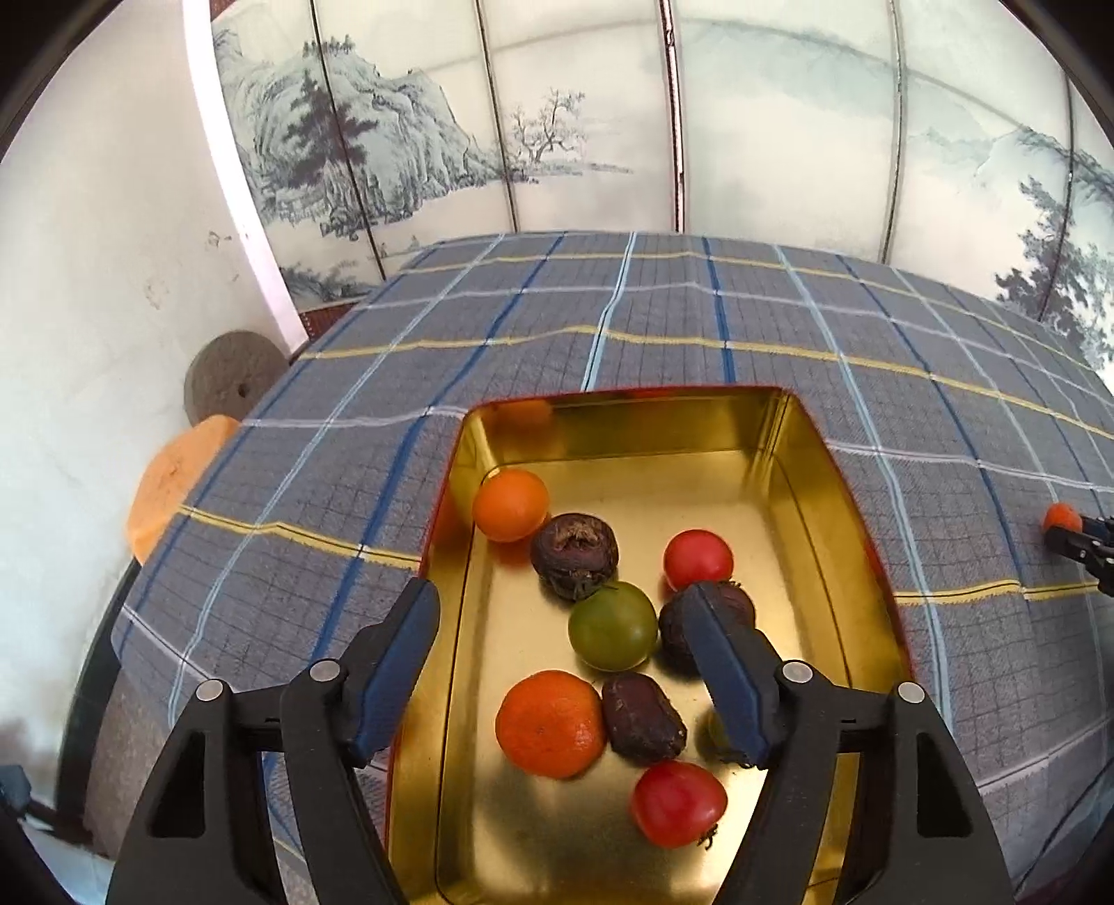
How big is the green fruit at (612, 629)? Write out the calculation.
Real span ≈ 3.4 cm
Edges: (577, 653), (652, 604)
Span in pixels = sqrt((652 - 577)^2 + (653 - 604)^2) = 90 px
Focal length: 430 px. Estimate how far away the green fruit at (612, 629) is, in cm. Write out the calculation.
Depth = focal length * real span / span in pixels = 430 * 3.4 / 90 = 16.2 cm
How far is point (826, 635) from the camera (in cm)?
15.7
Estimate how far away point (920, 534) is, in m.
0.180
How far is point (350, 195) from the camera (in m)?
1.024
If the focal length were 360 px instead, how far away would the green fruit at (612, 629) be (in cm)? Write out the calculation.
Depth = focal length * real span / span in pixels = 360 * 3.4 / 90 = 13.6 cm
